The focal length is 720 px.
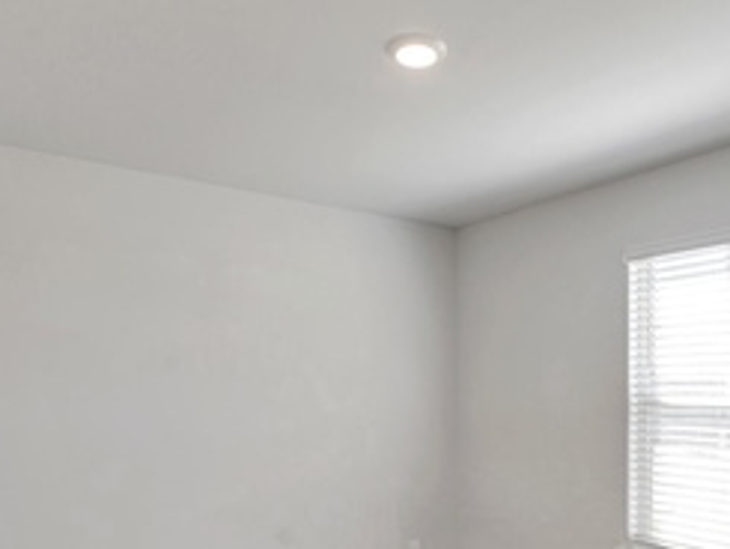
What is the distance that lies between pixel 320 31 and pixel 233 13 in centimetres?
24

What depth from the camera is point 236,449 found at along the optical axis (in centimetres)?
356

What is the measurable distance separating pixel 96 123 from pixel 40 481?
1.48 m

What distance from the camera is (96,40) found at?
90.5 inches

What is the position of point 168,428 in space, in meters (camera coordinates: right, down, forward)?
(-0.91, 0.76, 3.40)

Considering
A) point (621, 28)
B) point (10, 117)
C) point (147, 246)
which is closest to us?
point (621, 28)

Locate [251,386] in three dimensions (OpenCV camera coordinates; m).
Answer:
(-0.56, 0.60, 3.66)

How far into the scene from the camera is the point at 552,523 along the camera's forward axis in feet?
11.7

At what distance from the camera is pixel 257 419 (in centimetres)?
365

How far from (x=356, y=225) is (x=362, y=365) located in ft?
2.59

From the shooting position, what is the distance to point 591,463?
340 cm

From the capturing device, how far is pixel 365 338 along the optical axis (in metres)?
4.09

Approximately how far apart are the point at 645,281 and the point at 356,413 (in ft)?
5.59

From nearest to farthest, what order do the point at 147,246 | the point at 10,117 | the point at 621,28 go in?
the point at 621,28 < the point at 10,117 < the point at 147,246

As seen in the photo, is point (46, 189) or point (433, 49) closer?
point (433, 49)

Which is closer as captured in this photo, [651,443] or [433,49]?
[433,49]

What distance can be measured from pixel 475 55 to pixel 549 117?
1.94 ft

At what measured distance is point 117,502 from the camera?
3.21 meters

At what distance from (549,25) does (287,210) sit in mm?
2060

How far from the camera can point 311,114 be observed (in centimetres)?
279

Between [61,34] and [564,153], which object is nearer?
[61,34]

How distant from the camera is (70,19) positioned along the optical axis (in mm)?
2188

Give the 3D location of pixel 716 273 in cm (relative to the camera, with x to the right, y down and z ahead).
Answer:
(149, 1, 294)
